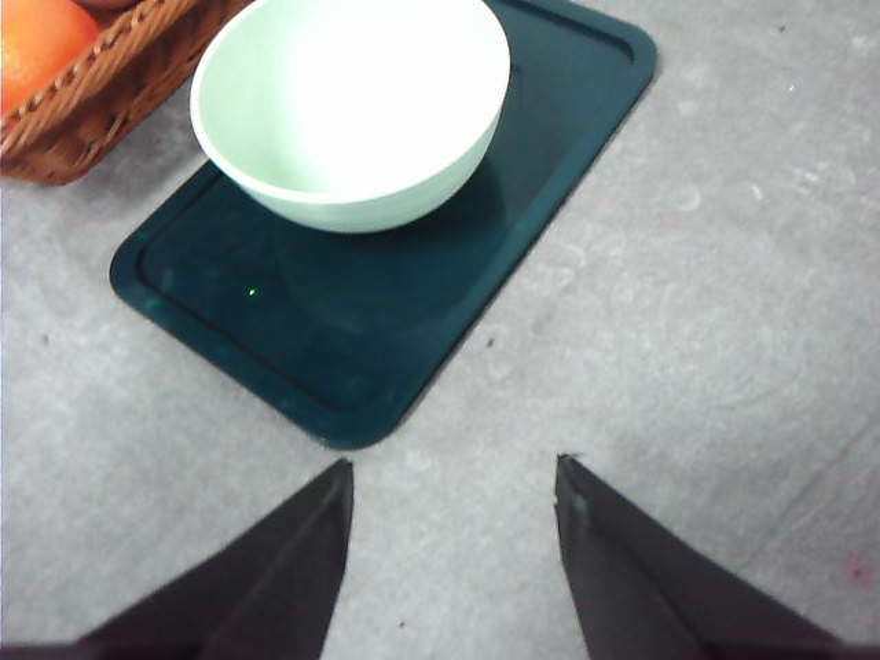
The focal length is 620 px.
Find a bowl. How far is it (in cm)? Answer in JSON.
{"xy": [351, 107], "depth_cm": 31.4}
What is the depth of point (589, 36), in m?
0.337
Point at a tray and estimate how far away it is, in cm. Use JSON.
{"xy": [413, 332], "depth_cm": 27.0}
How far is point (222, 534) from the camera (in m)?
0.243
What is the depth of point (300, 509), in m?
0.101
